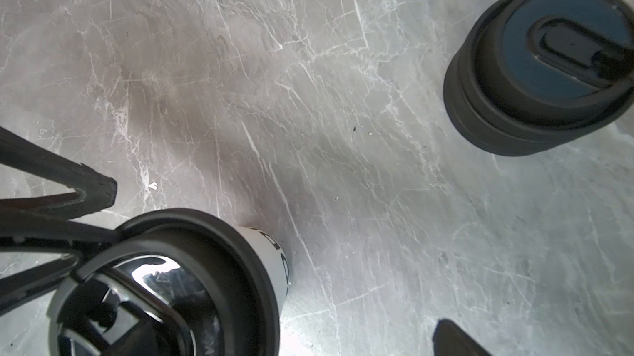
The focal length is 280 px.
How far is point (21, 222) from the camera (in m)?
0.09
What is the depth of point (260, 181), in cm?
22.4
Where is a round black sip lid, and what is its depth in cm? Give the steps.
Pixel: (180, 276)
Edges: (51, 320), (277, 320)
Span in pixels = 277 - 51 = 226 px
True span: about 8.1 cm
Depth = focal length * true span / span in pixels = 280 * 8.1 / 226 = 10.0 cm
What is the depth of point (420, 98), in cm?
21.0
